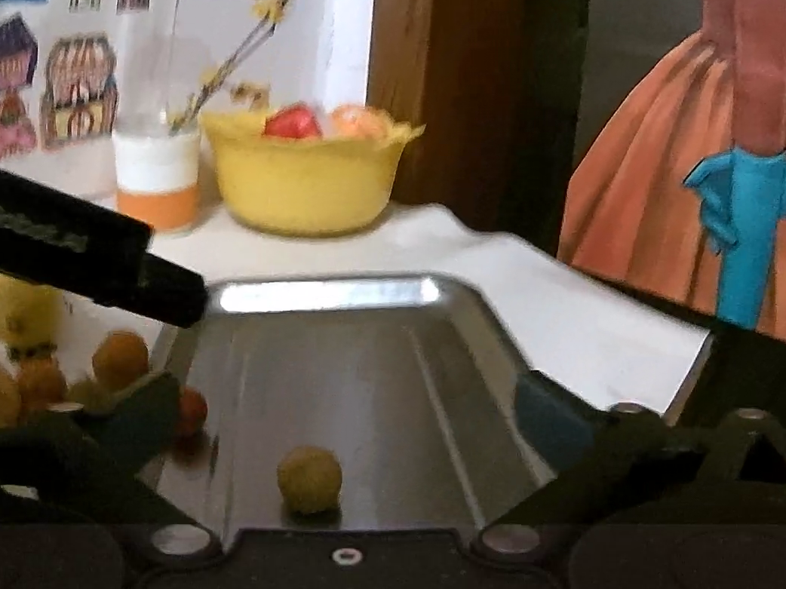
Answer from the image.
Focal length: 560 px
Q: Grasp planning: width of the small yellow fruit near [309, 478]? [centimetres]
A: about 2.5 cm
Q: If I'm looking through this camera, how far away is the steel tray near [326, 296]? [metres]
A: about 0.388 m
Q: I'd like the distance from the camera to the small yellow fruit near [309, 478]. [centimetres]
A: about 20.5 cm
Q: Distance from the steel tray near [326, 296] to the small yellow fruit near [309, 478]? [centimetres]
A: about 19.1 cm
